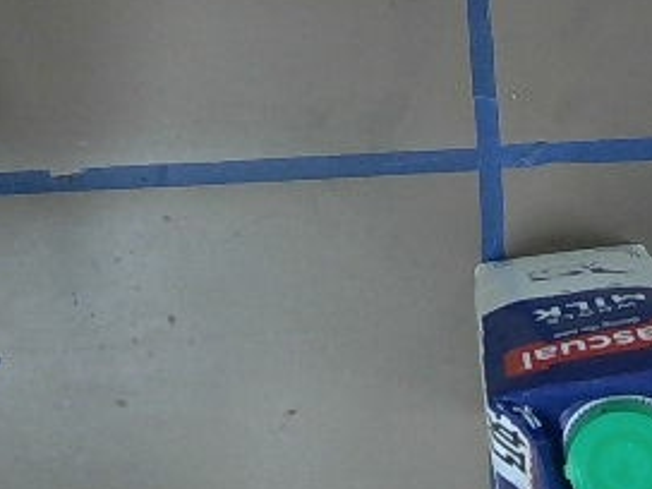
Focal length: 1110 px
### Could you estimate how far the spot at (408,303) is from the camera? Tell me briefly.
The range from the camera to the spot at (408,303) is 49.2 cm.

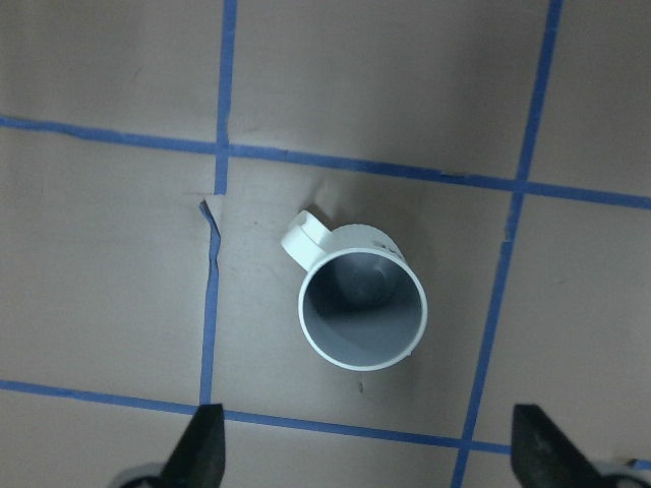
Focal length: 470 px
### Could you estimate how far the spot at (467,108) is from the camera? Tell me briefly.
The range from the camera to the spot at (467,108) is 36.6 cm.

